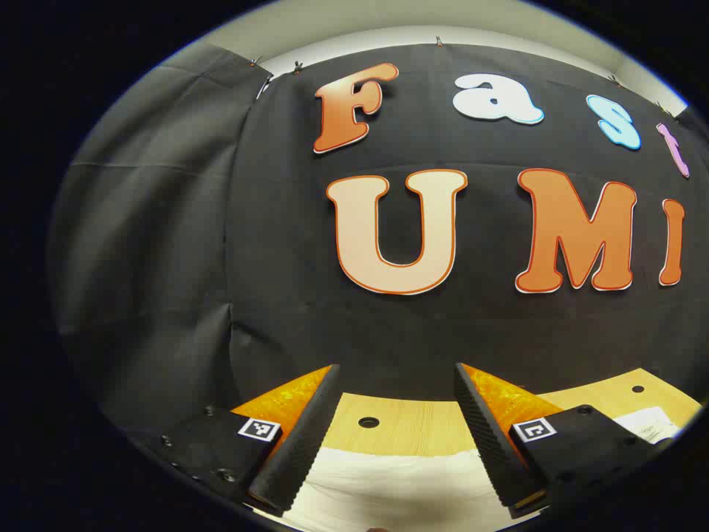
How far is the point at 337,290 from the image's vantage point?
2.158ft

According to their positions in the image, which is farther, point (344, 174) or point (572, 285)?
point (344, 174)

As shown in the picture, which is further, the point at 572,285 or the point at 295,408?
the point at 572,285

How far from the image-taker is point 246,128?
60.6cm

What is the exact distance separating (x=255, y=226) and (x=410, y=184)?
0.448m

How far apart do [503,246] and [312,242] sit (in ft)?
1.706

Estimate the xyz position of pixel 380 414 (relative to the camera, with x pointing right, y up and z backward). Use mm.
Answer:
(53, -495, -564)

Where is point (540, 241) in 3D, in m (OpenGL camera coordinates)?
(0.444, 0.071, -0.441)

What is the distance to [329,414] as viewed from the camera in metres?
0.104

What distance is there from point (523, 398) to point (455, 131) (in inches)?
27.96

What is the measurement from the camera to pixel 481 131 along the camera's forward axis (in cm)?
49.3

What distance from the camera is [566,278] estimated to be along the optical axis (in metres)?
0.415

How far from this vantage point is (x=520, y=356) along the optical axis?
472 mm

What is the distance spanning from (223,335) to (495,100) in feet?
3.820

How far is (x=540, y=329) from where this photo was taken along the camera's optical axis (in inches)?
17.69

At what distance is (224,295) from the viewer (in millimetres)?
612

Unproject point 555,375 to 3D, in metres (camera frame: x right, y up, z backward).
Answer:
(0.556, -0.367, -0.420)

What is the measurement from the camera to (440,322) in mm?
555

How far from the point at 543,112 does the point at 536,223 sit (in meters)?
0.462

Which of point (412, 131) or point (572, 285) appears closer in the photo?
point (572, 285)

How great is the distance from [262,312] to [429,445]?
0.604 m
